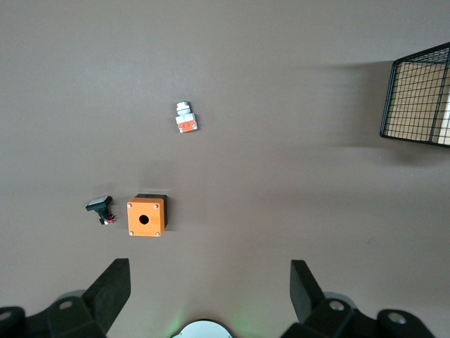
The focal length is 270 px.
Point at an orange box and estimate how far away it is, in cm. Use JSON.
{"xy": [148, 209], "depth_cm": 58.4}
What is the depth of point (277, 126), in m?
0.596
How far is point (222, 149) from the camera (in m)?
0.612
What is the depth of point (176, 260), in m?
0.677
